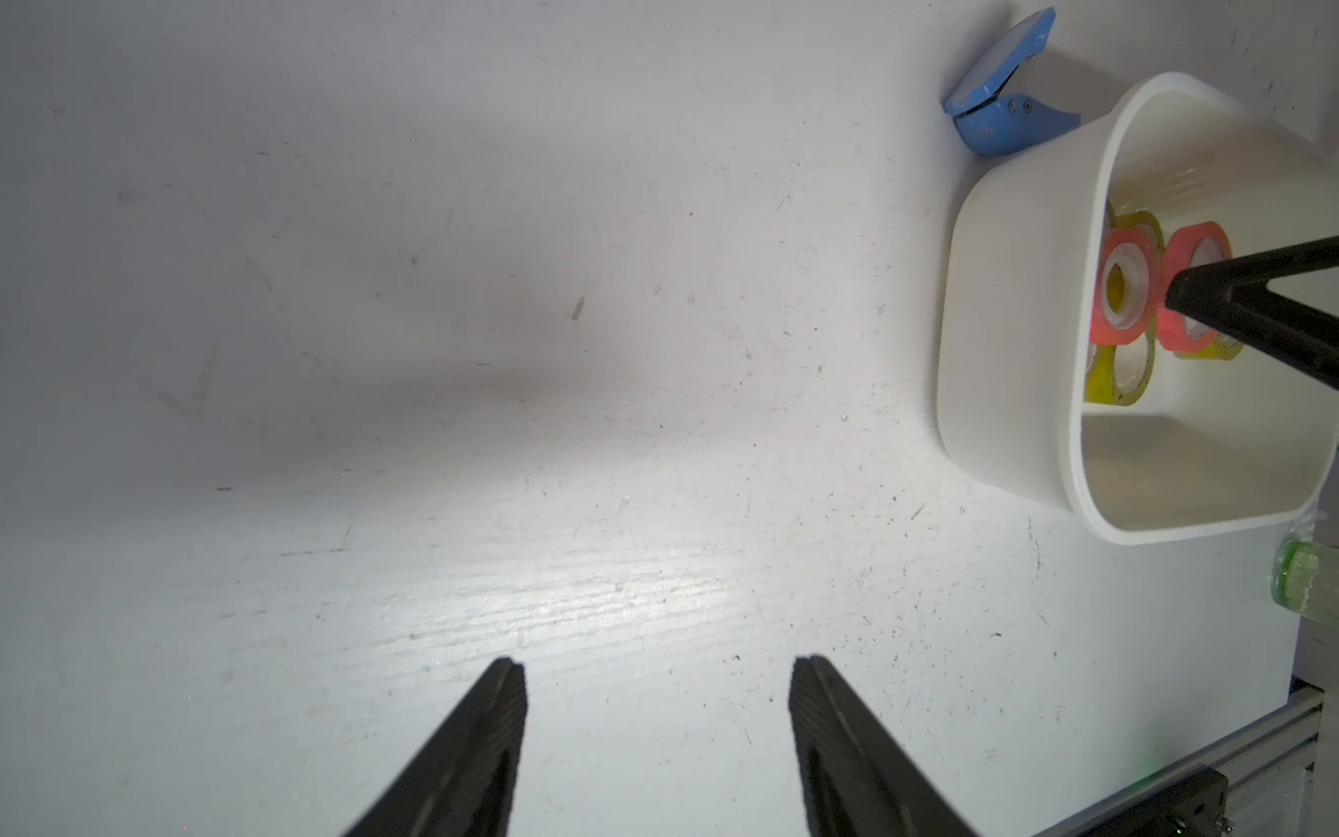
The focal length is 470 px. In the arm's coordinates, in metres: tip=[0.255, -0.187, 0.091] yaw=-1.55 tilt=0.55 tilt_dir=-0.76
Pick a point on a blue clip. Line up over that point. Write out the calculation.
Blue clip: pixel (1001, 126)
Spot straight below the gripper: (575, 543)
Gap right in the picture ≈ 0.186 m
Gap up in the picture ≈ 0.156 m
Picture right, in the arm's axes = (cos(yaw), sin(yaw)) = (cos(-1.55), sin(-1.55)) = (0.021, -1.000)
Picture up, in the arm's axes = (-sin(yaw), cos(yaw)) = (1.000, 0.021)
Move = gap right · picture right + gap up · picture up = 0.186 · (0.021, -1.000) + 0.156 · (1.000, 0.021) = (0.160, -0.183) m
Goal = tip + move = (0.255, -0.187) + (0.160, -0.183) = (0.415, -0.370) m
Length of the move = √(0.160² + (-0.183)²) = 0.243 m
Already lined up (within 0.02 m)? 0.243 ≥ 0.02, so no
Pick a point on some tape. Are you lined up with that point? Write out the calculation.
Tape: pixel (1127, 291)
Spot straight below the gripper: (575, 543)
Gap right in the picture ≈ 0.257 m
Gap up in the picture ≈ 0.091 m
Picture right, in the arm's axes = (cos(yaw), sin(yaw)) = (cos(-1.55), sin(-1.55)) = (0.021, -1.000)
Picture up, in the arm's axes = (-sin(yaw), cos(yaw)) = (1.000, 0.021)
Move = gap right · picture right + gap up · picture up = 0.257 · (0.021, -1.000) + 0.091 · (1.000, 0.021) = (0.096, -0.255) m
Goal = tip + move = (0.255, -0.187) + (0.096, -0.255) = (0.351, -0.442) m
Length of the move = √(0.096² + (-0.255)²) = 0.272 m
Lined up (within 0.02 m)? 0.272 ≥ 0.02, so no
